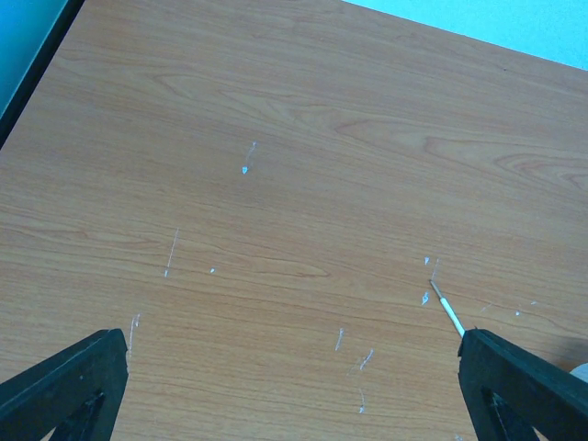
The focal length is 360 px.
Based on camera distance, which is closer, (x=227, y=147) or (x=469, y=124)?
(x=227, y=147)

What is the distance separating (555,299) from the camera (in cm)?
37.4

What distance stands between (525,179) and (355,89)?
22.9 cm

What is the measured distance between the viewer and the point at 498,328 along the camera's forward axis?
352 mm

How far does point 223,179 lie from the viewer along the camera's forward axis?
1.171ft

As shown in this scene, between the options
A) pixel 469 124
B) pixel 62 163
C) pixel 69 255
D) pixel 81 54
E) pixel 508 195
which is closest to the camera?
pixel 69 255

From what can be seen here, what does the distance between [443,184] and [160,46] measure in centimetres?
35.4

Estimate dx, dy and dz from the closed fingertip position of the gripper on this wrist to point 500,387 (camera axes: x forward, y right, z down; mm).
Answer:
(-19, 44, 1)

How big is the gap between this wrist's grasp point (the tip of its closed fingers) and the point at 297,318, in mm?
232

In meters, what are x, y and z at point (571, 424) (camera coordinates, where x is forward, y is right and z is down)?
(0.058, 0.046, 0.033)

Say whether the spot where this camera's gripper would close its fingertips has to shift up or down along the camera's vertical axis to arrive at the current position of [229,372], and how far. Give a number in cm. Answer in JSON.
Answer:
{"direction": "down", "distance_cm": 9.0}

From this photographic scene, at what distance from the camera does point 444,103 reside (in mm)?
445

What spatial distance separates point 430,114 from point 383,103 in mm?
60

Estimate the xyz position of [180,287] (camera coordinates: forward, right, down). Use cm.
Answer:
(31.4, -9.6, 5.7)

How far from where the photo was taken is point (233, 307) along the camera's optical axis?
0.32 metres

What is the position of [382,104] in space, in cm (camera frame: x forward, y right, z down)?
(42.7, 11.0, -14.1)

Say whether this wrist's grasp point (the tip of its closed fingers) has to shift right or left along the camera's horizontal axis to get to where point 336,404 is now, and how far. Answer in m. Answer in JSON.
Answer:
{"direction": "right", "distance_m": 0.038}

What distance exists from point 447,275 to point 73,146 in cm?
38.9

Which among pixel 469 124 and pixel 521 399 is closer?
pixel 521 399

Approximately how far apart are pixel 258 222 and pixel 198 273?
0.240 feet

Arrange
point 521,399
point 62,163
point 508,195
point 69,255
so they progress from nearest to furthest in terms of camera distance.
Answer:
1. point 521,399
2. point 69,255
3. point 62,163
4. point 508,195

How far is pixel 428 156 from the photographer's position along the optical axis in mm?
411

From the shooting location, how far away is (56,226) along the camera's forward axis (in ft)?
1.03

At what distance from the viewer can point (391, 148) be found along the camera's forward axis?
40.6 centimetres

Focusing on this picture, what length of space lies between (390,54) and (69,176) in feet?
1.30

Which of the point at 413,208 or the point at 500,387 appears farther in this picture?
the point at 413,208

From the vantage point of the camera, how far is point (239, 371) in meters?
0.30
